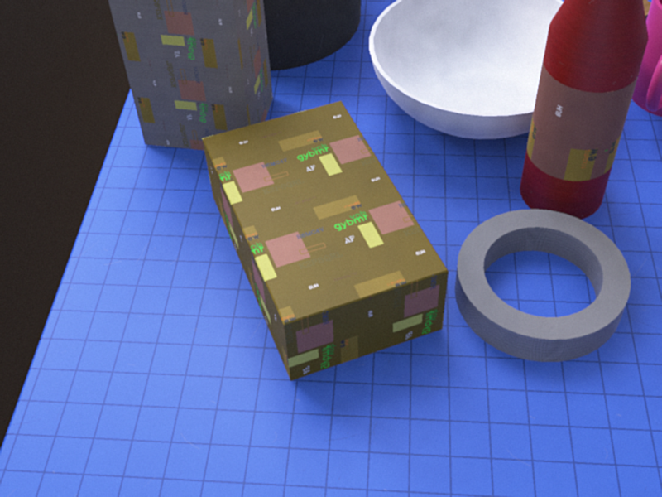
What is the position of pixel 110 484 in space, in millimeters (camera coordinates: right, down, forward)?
(-126, 134, 498)

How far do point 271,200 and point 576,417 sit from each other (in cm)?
23.0

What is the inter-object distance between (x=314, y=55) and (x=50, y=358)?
0.347 metres

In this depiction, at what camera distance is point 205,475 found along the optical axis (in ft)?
1.640

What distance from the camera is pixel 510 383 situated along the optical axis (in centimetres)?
53.4

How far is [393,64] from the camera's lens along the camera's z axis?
713 mm

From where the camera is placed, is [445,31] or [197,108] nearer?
[197,108]

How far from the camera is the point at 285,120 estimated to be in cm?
61.4

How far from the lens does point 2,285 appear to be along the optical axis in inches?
43.56

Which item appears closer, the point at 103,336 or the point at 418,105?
the point at 103,336

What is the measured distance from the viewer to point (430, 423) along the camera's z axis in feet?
1.697

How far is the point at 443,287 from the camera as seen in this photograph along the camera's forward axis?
0.529m

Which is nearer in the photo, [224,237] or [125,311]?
[125,311]

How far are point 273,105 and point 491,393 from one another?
315mm

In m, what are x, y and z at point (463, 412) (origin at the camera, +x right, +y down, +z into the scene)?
(0.079, 0.098, 0.522)

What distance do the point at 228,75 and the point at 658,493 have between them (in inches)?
15.32

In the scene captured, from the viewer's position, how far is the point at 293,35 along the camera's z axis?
2.383ft
